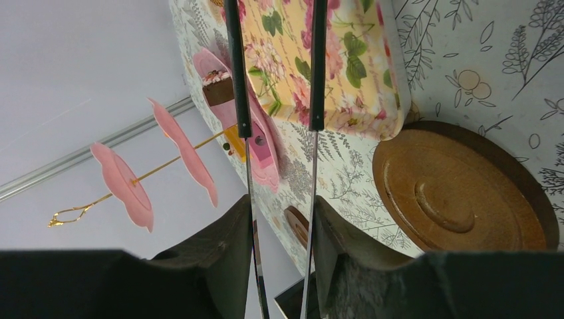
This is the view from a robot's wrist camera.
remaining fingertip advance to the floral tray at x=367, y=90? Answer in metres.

0.076 meters

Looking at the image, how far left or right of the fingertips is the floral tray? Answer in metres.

0.055 meters right

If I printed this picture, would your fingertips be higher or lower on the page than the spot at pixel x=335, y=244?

higher

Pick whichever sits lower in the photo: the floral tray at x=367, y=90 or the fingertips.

the fingertips

